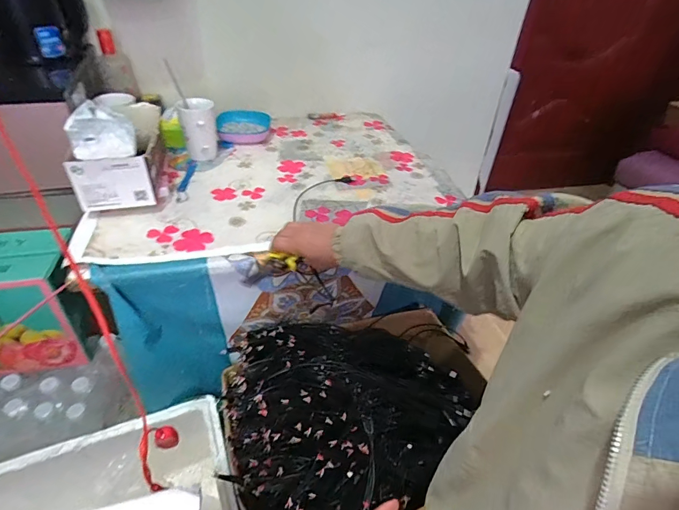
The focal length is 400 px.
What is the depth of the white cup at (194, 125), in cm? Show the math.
Opposite edges: (194, 97), (202, 162)
Real span ≈ 14.7 cm
Apparent span = √((202 - 194)² + (162 - 97)²) = 65 px
Distance = focal length × real span / apparent span = 400 × 14.7 / 65 = 90.5 cm
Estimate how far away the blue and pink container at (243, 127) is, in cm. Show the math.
Opposite edges: (216, 127), (270, 127)
Real span ≈ 14.0 cm
Apparent span = 270 - 216 = 54 px
Distance = focal length × real span / apparent span = 400 × 14.0 / 54 = 103.7 cm
